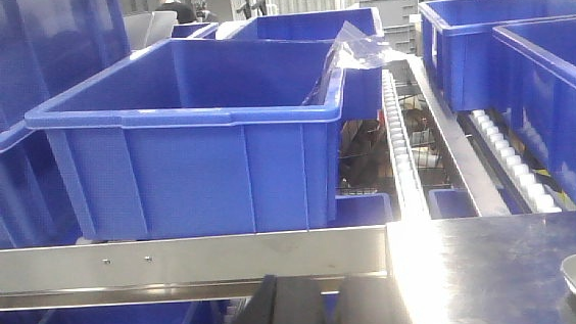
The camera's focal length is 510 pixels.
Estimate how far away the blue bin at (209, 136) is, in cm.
56.9
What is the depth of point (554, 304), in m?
0.41
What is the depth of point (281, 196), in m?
0.60
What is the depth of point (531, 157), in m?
0.80
